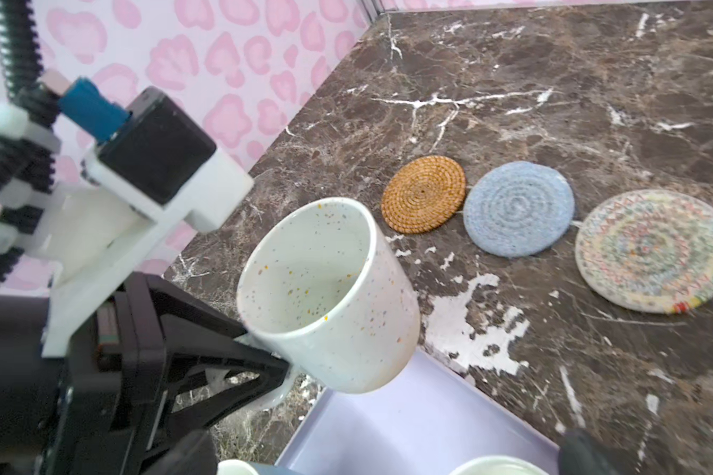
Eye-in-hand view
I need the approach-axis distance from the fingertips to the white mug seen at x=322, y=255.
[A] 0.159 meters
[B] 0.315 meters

A

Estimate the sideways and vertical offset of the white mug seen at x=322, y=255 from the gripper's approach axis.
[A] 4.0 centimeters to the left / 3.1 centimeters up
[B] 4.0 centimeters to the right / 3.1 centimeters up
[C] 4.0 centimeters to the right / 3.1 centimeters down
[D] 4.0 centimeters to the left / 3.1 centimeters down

D

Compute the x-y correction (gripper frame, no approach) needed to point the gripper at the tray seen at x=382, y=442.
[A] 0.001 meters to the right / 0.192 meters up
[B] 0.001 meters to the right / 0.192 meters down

B

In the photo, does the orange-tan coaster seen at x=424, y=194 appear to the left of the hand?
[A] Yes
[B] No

B

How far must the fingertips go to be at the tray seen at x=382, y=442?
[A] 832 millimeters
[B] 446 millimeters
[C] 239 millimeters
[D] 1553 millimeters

C

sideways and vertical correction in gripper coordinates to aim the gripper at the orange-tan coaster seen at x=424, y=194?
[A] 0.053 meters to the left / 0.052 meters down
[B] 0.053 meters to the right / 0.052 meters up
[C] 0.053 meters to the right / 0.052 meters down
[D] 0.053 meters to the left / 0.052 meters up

C

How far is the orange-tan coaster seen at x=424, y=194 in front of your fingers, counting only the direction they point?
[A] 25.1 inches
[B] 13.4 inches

B

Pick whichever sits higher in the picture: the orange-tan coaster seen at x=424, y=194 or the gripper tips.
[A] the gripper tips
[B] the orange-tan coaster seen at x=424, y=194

B

